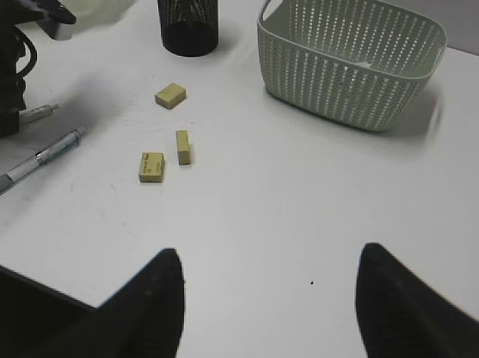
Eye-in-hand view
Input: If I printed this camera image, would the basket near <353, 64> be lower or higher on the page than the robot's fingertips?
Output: Higher
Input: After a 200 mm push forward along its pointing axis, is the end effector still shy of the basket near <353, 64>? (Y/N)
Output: Y
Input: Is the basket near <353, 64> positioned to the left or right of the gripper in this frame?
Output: Right
